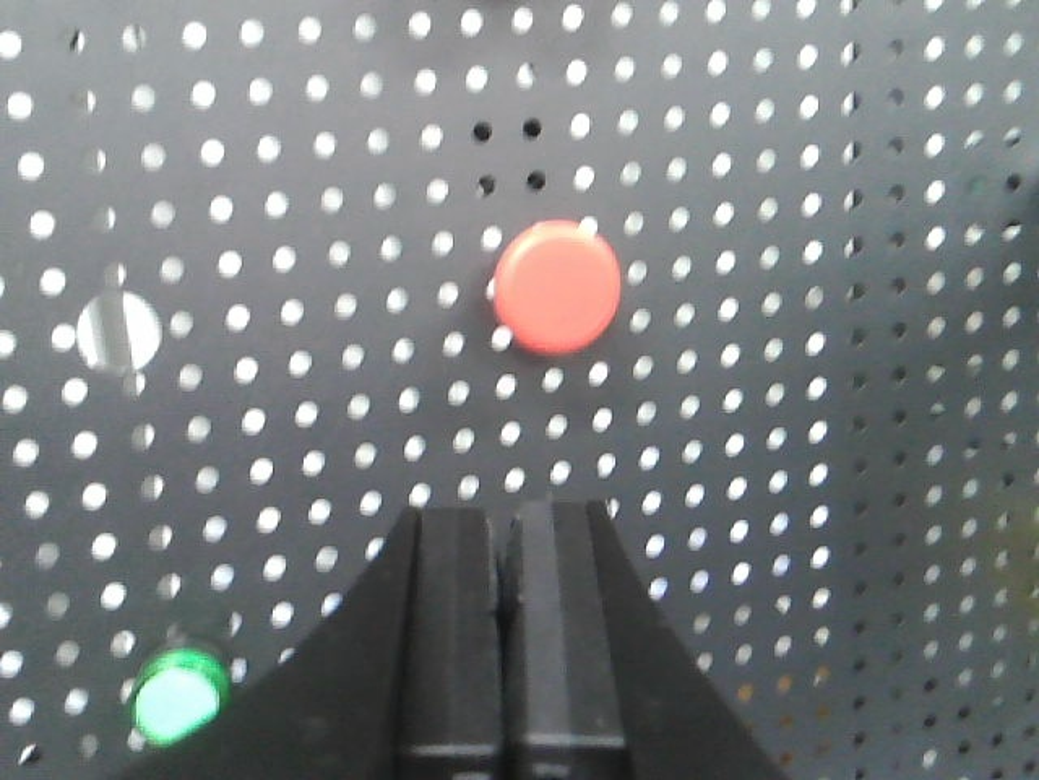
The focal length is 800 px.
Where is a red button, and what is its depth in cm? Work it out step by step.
Position in the image: (556, 288)
Opposite edges: (512, 332), (605, 239)
Size in the image = √((605 − 512)² + (332 − 239)²) = 132 px
Actual size ≈ 4.0 cm
Distance from the camera = focal length × actual size ÷ size in the image = 800 × 4.0 ÷ 132 = 24.2 cm
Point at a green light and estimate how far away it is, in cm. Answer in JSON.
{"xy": [176, 694], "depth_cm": 24.5}
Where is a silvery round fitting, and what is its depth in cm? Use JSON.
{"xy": [119, 333], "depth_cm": 23.5}
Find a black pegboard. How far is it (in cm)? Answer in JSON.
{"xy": [812, 408], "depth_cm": 28.6}
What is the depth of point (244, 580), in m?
0.251
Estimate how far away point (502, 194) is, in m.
0.251
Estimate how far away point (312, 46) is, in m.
0.234
